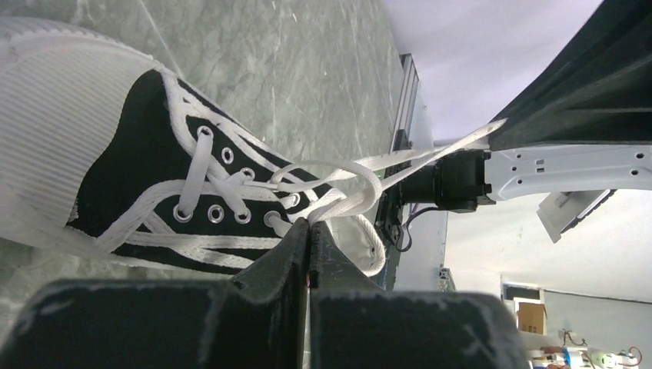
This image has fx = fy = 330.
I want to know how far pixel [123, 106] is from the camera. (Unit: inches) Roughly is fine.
5 in.
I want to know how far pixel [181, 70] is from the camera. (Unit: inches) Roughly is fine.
8 in.
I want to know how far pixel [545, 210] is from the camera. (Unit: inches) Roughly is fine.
37 in.
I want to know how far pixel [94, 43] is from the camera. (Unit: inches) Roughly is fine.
5 in.
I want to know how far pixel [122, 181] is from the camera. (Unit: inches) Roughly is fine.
5 in.
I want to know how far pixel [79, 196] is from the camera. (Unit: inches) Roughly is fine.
5 in.
